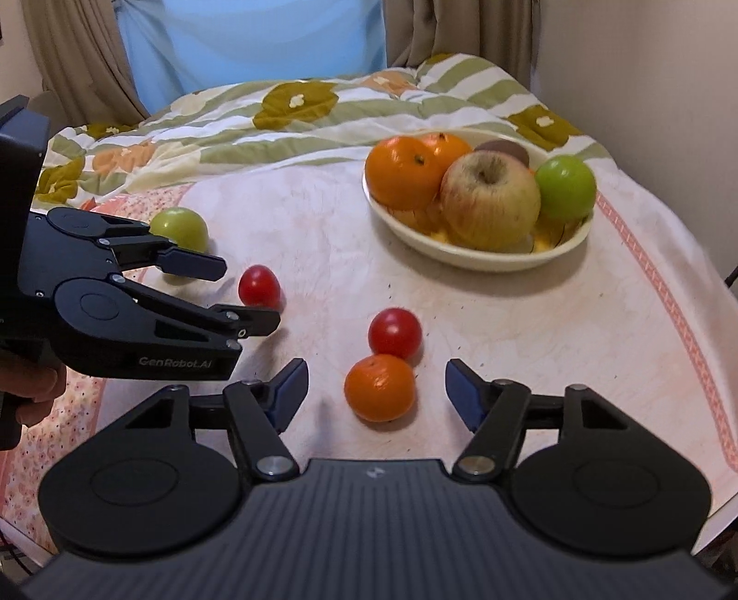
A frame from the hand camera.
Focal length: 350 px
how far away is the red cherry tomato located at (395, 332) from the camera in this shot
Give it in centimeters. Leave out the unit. 19.0
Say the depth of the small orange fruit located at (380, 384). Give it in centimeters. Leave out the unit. 16.4
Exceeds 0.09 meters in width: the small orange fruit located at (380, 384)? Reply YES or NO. NO
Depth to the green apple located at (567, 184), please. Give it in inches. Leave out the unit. 8.5
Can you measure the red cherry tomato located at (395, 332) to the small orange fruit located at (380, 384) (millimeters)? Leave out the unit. 35
